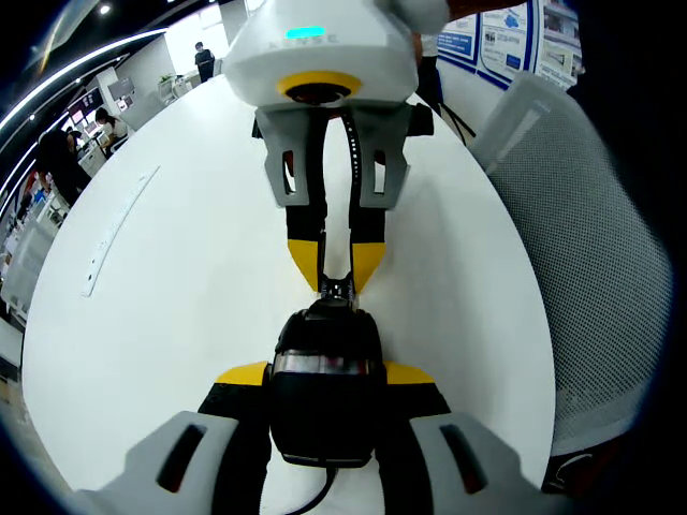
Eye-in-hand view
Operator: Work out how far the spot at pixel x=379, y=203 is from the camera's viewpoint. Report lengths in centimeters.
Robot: Looks like 12.9 centimeters.
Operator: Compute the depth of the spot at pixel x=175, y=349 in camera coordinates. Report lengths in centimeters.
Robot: It's roughly 15.2 centimeters from the lens.
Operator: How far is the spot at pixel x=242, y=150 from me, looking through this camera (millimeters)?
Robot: Estimated at 307 millimeters.
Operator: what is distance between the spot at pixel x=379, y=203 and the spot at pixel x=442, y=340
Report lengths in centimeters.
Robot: Approximately 11.1 centimeters.
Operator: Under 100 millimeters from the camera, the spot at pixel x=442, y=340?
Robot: no
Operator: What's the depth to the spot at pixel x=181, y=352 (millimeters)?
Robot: I'd estimate 151 millimeters.
